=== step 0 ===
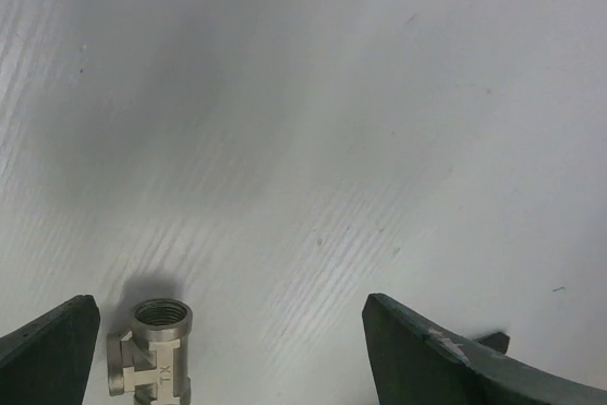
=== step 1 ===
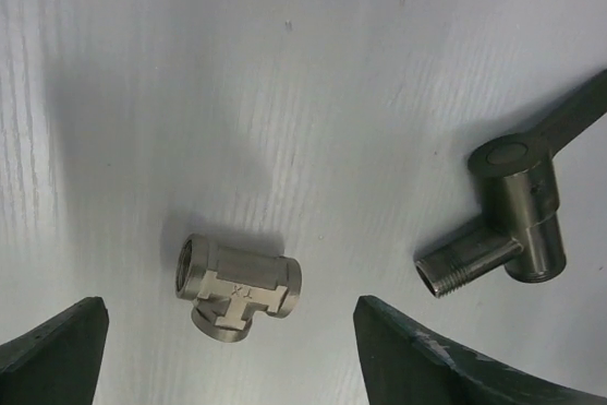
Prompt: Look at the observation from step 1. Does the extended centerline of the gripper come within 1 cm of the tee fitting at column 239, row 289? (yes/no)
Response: No.

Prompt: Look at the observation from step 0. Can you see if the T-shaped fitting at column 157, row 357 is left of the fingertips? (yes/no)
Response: Yes.

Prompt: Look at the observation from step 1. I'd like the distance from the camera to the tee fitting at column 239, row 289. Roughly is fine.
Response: About 18 cm.

